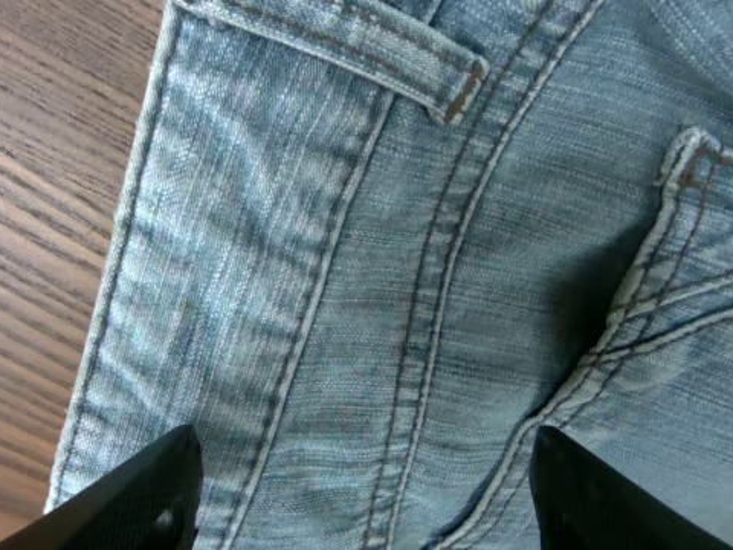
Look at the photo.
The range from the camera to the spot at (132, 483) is 2.7 in.
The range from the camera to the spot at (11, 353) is 5.6 in.
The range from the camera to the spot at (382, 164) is 4.7 in.
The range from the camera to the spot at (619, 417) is 6.2 in.
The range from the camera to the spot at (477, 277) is 5.4 in.
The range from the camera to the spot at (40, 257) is 5.1 in.
